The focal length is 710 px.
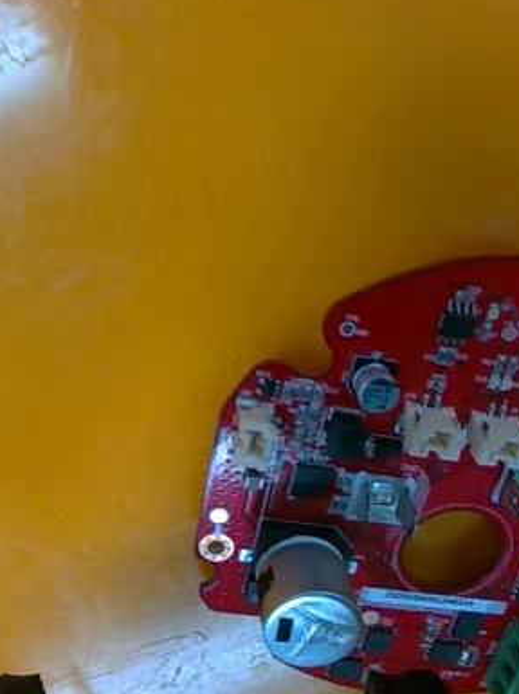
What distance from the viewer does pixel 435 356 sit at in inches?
4.35

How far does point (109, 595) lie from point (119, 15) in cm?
10.0

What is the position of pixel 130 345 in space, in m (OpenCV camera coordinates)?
(-0.022, 0.000, 0.119)

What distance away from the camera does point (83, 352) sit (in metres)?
0.12

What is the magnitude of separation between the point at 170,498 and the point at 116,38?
3.03 inches

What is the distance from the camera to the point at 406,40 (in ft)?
0.37

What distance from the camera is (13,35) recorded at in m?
0.10

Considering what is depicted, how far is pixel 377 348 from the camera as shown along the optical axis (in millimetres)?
110

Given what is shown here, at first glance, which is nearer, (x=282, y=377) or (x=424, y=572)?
(x=282, y=377)

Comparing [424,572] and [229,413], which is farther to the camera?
[424,572]

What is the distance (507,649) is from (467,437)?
49 mm

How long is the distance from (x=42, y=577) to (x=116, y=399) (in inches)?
1.49

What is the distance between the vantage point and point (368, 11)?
0.362ft

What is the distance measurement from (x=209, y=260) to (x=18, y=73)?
0.04 meters

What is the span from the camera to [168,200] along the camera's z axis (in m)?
0.11

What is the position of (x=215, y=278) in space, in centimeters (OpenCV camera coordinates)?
(-0.7, -1.1, 11.8)

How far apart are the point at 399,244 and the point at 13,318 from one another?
65 millimetres

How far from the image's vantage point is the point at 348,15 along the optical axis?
0.361 ft

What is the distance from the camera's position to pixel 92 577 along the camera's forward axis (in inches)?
5.09

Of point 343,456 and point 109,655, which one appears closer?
point 343,456

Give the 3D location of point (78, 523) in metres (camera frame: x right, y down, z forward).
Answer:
(-0.033, 0.032, 0.126)
